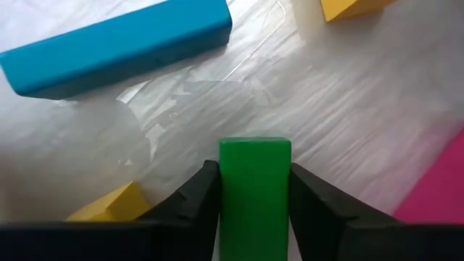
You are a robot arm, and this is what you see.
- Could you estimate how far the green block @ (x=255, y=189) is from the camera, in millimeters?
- I'd estimate 93 mm.
